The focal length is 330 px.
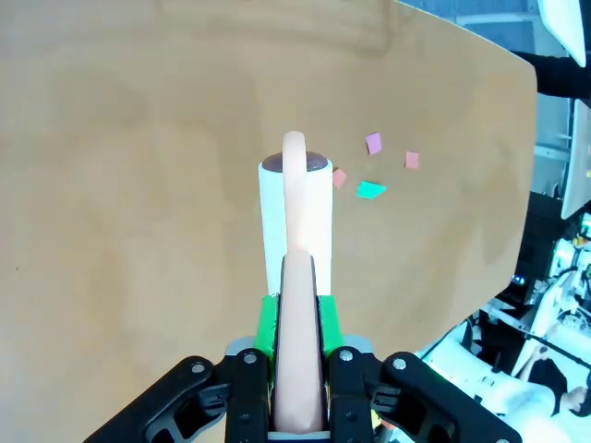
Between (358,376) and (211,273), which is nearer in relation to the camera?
(358,376)

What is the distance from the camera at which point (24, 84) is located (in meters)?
0.188

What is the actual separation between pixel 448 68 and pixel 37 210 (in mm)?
539

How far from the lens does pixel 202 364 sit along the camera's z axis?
0.097 metres

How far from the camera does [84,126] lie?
0.228 m

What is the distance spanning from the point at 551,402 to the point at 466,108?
737mm

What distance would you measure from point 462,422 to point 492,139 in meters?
0.612

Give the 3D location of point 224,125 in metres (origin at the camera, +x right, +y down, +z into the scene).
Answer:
(-0.064, -0.092, 0.292)

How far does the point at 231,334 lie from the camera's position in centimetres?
35.9

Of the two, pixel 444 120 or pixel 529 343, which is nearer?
pixel 444 120

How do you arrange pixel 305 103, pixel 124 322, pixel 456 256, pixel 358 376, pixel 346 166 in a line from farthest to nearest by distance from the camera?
pixel 456 256 > pixel 346 166 > pixel 305 103 > pixel 124 322 > pixel 358 376

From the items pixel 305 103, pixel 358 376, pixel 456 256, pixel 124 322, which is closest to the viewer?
pixel 358 376

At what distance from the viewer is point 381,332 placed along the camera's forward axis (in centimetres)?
50.8

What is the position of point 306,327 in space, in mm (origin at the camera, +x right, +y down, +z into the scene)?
(4, 37, 118)

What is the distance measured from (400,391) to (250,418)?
4.6 cm

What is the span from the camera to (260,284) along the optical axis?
0.361 meters

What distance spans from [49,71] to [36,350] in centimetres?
25.8

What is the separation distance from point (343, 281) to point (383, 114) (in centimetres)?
21.6

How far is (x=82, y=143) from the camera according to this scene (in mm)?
231

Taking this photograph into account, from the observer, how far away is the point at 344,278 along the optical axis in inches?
16.76

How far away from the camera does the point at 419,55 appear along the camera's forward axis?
1.280 feet

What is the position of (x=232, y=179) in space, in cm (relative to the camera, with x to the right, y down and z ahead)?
(-5.9, -4.5, 31.1)

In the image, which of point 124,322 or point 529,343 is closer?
point 124,322
